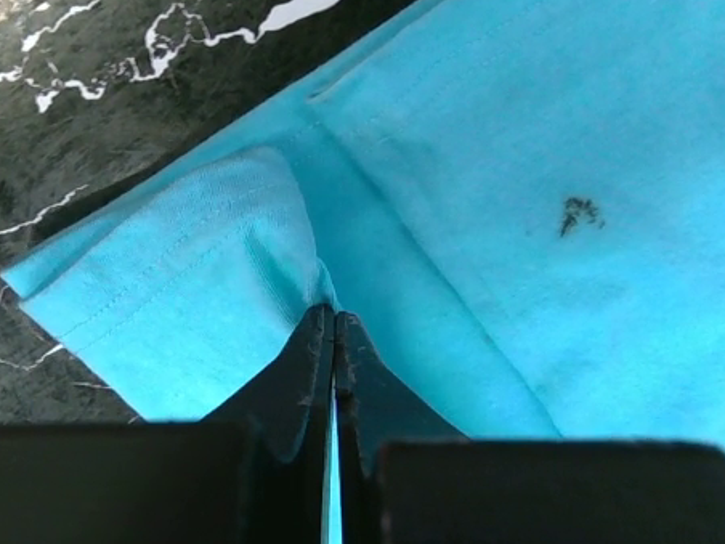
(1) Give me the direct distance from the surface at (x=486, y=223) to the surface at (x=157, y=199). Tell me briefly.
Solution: 0.086 m or so.
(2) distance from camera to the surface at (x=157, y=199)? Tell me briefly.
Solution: Close to 0.154 m.
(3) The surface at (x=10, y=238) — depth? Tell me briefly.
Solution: Estimated at 0.164 m.
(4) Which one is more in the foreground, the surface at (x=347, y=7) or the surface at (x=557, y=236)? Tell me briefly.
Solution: That's the surface at (x=347, y=7).
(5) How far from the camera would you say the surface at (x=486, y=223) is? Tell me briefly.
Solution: 0.168 m or so.
